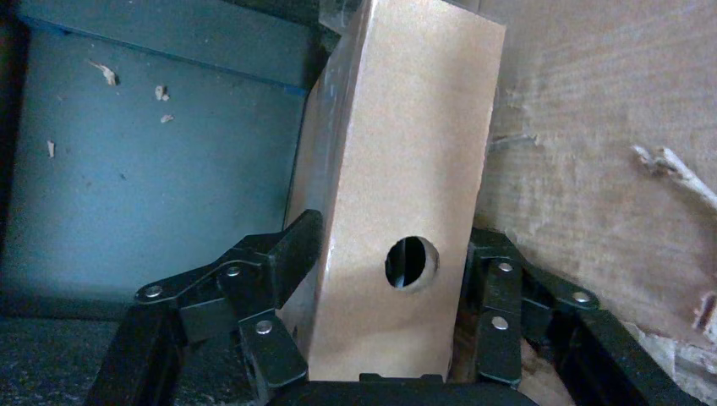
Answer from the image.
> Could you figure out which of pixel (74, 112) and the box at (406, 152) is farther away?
pixel (74, 112)
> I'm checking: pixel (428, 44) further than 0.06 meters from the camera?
yes
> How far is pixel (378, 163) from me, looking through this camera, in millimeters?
121 millimeters
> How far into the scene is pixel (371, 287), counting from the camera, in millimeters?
123 millimeters
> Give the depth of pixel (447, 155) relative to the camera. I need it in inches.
4.9 inches
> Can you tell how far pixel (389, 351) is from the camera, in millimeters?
125 millimeters
